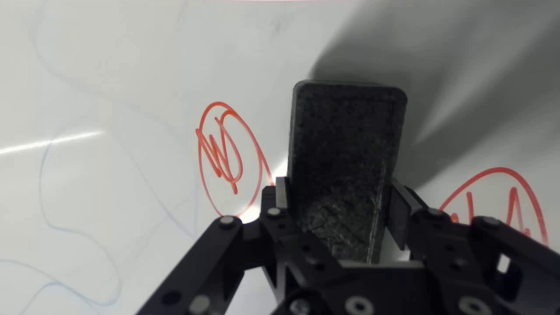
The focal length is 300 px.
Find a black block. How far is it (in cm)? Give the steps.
Location: (344, 144)
Endpoints: (288, 161), (391, 178)
Apparent size = √((391 − 288)² + (178 − 161)²) = 104 px
Actual size ≈ 5.1 cm
Depth = focal length × actual size / apparent size = 300 × 5.1 / 104 = 14.7 cm
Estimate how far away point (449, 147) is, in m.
0.159
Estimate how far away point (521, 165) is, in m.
0.152
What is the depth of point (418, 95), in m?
0.156
